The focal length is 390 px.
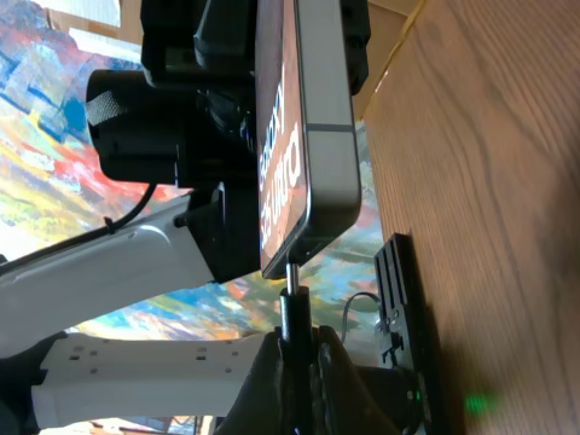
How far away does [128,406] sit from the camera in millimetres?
308

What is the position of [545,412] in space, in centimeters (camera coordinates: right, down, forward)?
(18.0, 13.7, 27.5)

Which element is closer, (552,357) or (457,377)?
(552,357)

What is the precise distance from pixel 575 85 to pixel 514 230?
124 mm

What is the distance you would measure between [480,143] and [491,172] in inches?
1.60

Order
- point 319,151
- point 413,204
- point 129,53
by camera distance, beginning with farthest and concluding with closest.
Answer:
point 129,53 → point 413,204 → point 319,151

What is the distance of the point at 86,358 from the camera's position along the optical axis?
1.021 ft

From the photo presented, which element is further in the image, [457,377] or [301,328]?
[457,377]

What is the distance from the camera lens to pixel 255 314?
144.3 centimetres

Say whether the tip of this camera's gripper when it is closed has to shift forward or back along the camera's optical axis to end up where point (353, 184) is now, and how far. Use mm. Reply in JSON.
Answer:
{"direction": "back", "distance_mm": 36}

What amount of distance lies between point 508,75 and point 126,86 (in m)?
0.358

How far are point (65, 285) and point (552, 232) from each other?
35.8 cm

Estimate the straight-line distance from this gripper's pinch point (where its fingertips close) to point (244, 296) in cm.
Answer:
129.9

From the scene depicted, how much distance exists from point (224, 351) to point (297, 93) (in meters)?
0.314

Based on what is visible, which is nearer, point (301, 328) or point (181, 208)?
point (301, 328)

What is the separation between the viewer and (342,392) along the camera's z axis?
6.5 cm

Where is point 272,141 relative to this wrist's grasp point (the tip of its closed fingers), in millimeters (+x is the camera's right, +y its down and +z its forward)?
(-4, -53, -1)

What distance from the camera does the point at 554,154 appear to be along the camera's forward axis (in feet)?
1.034

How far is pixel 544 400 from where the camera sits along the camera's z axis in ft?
0.907

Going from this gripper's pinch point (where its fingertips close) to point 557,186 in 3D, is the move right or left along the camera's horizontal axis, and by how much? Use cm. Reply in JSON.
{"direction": "right", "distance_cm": 21.0}

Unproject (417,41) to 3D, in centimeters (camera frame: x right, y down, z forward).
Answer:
(19.8, -27.3, 60.5)

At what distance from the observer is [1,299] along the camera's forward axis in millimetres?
261

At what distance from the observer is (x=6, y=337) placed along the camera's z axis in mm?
272

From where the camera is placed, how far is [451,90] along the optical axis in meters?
0.484

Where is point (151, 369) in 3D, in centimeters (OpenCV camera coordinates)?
(-11.1, 12.1, 31.2)

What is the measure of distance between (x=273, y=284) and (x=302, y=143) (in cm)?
127.1

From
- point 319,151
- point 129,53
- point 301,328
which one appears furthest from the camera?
point 129,53
